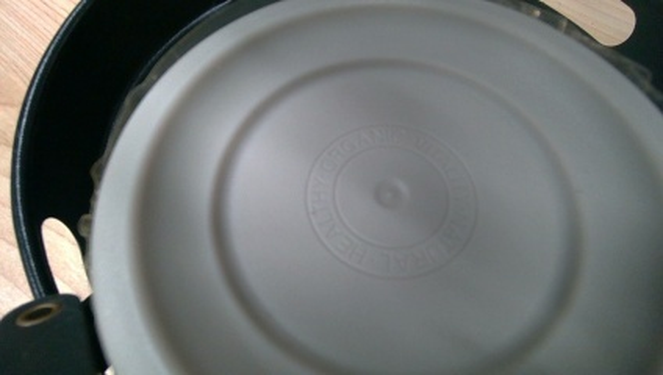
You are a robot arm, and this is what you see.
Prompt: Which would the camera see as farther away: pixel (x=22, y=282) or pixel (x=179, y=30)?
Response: Pixel (x=179, y=30)

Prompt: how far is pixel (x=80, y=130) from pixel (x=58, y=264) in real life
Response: Approximately 0.051 metres

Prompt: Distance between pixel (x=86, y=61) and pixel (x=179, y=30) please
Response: Approximately 0.054 metres

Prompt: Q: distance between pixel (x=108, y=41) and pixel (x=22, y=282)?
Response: Approximately 0.098 metres

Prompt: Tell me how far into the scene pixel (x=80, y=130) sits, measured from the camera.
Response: Approximately 0.128 metres

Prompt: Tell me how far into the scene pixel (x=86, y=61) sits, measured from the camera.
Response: Approximately 0.131 metres

